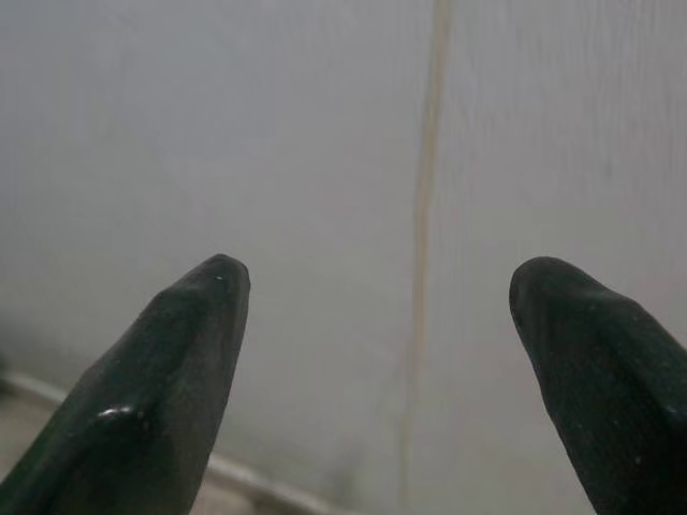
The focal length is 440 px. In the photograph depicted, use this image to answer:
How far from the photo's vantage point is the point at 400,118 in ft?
0.731

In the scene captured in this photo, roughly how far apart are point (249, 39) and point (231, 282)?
0.181 metres

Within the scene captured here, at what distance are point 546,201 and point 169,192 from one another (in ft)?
0.832

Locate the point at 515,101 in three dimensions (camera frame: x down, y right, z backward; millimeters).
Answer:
(-69, 79, -197)

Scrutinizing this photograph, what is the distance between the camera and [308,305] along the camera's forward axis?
34.6 cm

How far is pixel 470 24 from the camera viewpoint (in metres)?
0.185

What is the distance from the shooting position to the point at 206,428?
7.3 cm

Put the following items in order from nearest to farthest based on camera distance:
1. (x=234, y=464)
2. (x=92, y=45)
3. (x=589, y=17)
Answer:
(x=589, y=17) < (x=92, y=45) < (x=234, y=464)

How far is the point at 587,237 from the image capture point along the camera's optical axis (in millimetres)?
225

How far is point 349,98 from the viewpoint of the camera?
0.739 ft

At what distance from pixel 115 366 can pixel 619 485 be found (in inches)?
2.93

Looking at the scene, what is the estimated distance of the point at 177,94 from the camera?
0.262 m

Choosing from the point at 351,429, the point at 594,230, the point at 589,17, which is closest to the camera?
the point at 589,17

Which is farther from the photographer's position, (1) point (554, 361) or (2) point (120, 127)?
(2) point (120, 127)

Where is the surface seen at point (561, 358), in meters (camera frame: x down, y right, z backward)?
(0.019, 0.040, -0.079)

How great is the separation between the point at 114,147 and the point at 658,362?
0.339 m

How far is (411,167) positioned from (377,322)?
135mm

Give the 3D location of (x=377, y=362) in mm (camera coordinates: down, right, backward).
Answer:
(90, 28, -362)

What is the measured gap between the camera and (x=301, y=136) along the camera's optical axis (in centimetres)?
25.1

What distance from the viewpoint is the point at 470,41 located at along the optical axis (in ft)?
0.619

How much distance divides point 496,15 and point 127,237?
0.331 meters

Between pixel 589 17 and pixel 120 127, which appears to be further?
pixel 120 127
